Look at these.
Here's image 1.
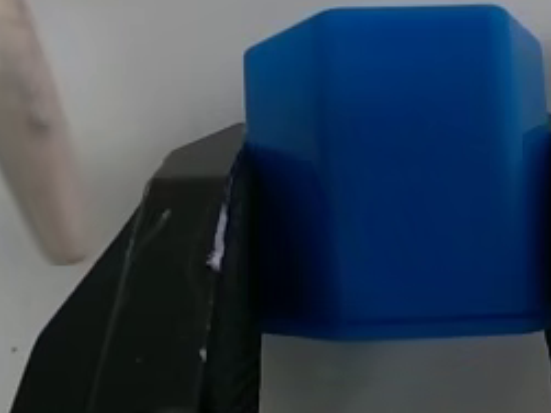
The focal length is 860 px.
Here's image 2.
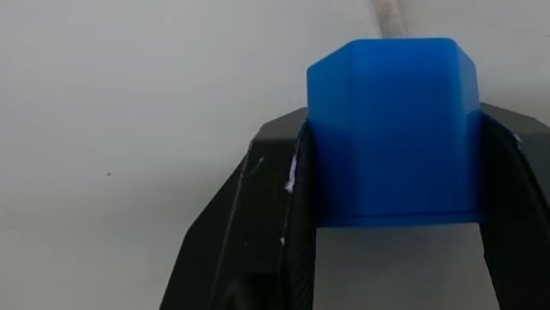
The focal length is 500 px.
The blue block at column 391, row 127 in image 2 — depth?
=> Somewhere near 7.7 centimeters.
